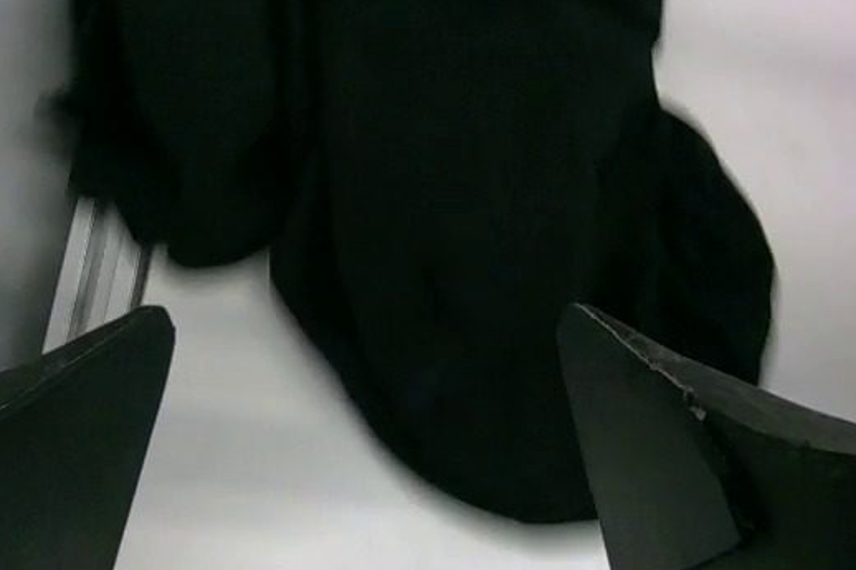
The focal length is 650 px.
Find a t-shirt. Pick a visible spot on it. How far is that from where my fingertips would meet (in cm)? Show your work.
Where the fingertips would meet: at (360, 319), depth ≈ 14.9 cm
T-shirt: at (415, 157), depth ≈ 21.1 cm
Ahead = object depth - fingertip depth = 21.1 - 14.9 = 6.2 cm
Right of the fingertips ≈ 1.5 cm
Down from the fingertips ≈ -4.6 cm
Straight-line distance = sqrt(ahead^2 + right^2 + down^2) = sqrt(6.2^2 + 1.5^2 + (-4.6)^2) = 7.9 cm
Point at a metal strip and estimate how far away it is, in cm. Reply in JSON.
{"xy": [101, 270], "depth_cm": 28.7}
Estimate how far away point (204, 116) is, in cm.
22.7
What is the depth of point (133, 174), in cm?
25.8
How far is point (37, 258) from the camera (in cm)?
28.8
